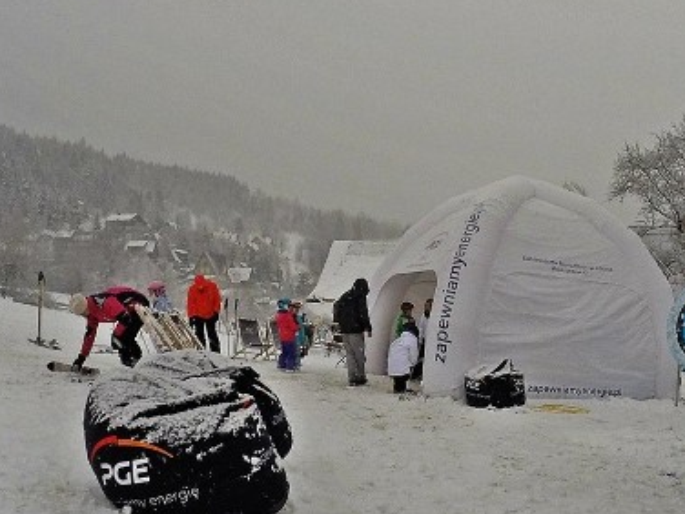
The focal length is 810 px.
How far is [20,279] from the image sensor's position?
182 ft

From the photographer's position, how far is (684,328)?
347 inches

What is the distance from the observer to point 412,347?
1233cm

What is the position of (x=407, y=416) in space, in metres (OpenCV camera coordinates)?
(0.77, 1.79, 9.23)

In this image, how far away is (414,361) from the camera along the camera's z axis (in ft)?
40.9

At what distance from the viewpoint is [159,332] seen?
13.6 m

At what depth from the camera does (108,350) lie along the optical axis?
16.0 metres

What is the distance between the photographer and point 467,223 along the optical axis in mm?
12412

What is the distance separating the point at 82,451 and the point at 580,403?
7.29 metres

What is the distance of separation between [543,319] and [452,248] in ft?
5.97

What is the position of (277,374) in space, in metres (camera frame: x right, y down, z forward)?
(-1.05, 2.02, 14.38)

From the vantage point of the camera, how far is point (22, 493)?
4.92 metres

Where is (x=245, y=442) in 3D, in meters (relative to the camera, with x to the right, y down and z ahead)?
(-0.52, 1.03, 4.68)

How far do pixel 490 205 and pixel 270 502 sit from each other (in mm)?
8313

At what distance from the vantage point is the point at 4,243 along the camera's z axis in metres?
65.4

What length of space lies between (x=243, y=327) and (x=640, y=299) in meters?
12.0

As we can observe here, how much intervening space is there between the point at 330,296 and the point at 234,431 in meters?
44.9
